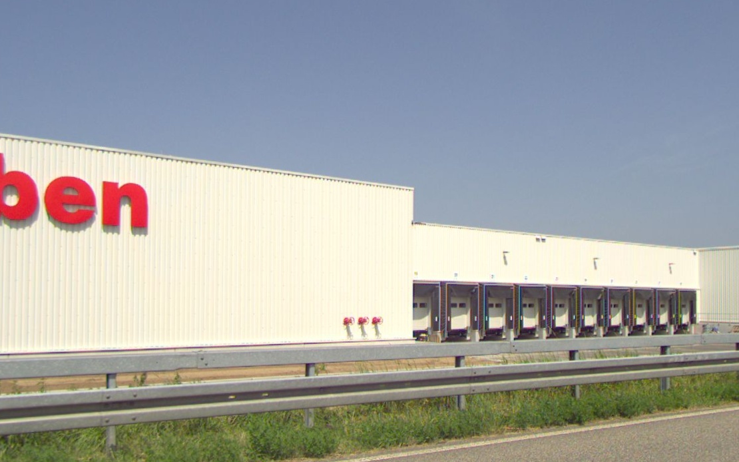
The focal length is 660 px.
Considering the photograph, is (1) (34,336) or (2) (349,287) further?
(2) (349,287)

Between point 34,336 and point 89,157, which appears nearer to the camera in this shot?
point 34,336

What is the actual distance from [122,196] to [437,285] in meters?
28.5

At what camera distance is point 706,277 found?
7050 cm

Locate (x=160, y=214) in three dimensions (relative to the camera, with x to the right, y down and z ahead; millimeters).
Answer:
(-8359, -633, 25938)

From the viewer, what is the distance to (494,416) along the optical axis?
7.16 m

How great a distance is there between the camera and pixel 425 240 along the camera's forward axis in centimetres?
4898

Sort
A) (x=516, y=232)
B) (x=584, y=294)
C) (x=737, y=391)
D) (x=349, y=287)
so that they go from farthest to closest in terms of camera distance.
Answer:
(x=584, y=294), (x=516, y=232), (x=349, y=287), (x=737, y=391)

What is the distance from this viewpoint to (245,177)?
93.1ft

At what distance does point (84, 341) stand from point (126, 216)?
4.82m

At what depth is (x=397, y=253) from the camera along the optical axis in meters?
33.2

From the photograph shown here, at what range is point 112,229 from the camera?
24794 millimetres

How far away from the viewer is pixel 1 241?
22509 millimetres

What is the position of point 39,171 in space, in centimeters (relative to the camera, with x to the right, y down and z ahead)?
(-1192, -206, 2345)

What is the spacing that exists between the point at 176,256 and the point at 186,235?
94 centimetres

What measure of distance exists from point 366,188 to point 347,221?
1962 millimetres

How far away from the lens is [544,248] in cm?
5706

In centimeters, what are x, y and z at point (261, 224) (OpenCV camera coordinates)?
(-473, -29, 2862)

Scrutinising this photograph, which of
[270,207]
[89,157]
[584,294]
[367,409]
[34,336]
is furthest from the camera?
[584,294]

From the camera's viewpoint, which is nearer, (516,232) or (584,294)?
(516,232)

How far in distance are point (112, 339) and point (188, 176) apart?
694 centimetres

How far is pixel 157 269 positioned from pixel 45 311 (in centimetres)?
438

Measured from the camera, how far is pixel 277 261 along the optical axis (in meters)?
29.0
